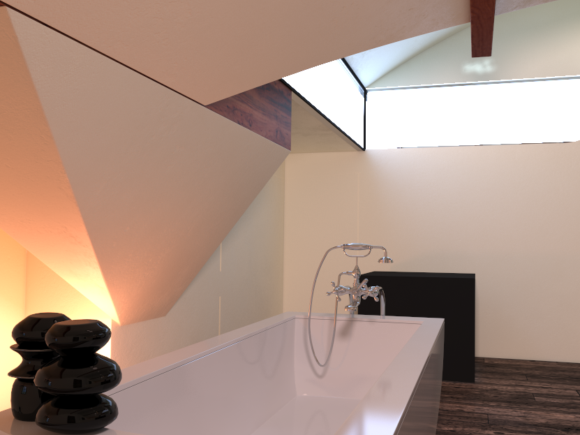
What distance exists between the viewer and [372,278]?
15.6 ft

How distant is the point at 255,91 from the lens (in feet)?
10.1

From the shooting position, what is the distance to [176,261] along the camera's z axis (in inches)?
132

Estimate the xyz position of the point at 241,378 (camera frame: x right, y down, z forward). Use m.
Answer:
(-0.18, 0.61, 2.34)

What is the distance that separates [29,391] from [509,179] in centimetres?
506

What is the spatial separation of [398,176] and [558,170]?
1.39 meters

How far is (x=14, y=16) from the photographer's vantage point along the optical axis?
4.87 feet

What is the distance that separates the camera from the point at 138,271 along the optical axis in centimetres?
304

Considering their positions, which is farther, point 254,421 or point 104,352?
point 104,352

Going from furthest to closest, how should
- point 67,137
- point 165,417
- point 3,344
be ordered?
point 3,344
point 67,137
point 165,417

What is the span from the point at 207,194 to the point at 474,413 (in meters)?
2.10

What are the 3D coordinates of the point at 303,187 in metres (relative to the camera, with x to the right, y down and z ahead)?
(0.13, -0.30, 6.12)

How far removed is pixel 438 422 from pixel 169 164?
2.16 metres

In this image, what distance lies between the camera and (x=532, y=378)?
15.4ft

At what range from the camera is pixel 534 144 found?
18.1 feet

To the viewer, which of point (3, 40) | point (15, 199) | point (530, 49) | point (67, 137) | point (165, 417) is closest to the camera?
point (3, 40)

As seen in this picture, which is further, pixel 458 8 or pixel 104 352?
pixel 104 352

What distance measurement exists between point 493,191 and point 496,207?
0.15m

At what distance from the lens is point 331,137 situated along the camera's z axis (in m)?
5.23

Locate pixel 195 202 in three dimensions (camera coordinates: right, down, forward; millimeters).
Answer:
(-460, -75, 3023)

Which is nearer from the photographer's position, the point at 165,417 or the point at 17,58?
the point at 17,58

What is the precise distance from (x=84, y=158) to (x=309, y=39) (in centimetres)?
96

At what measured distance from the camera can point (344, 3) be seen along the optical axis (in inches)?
88.6
